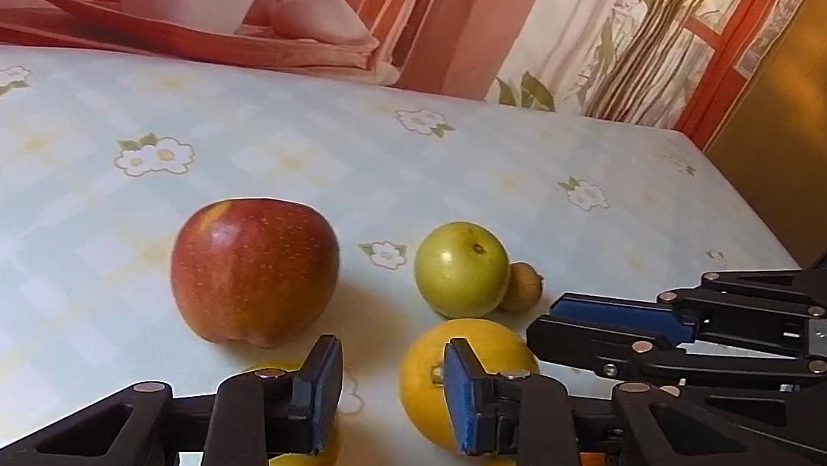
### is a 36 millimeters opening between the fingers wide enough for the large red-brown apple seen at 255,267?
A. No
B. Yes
A

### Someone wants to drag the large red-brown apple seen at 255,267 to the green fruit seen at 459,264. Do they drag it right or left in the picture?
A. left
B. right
B

